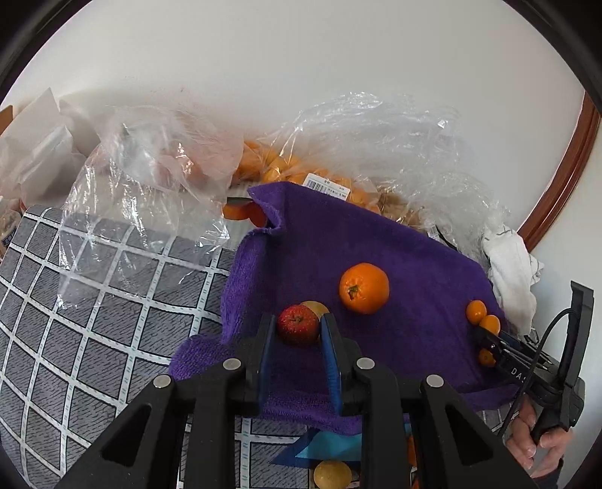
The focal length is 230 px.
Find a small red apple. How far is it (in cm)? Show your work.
Location: (298, 327)
Edges: (298, 304), (298, 345)
Span in pixels = 345 - 304 = 41 px
Real span ≈ 2.1 cm
Distance = focal length × real span / span in pixels = 230 × 2.1 / 41 = 11.8 cm
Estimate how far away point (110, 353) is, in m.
0.11
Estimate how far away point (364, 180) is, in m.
0.29
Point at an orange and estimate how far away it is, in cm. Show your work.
Location: (364, 287)
Edges: (354, 312), (374, 265)
Span in pixels = √((374 - 354)² + (312 - 265)²) = 51 px
Real span ≈ 4.0 cm
Distance = focal length × real span / span in pixels = 230 × 4.0 / 51 = 18.0 cm
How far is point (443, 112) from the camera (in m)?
0.20
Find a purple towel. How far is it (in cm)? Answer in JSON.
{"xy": [375, 241], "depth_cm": 25.8}
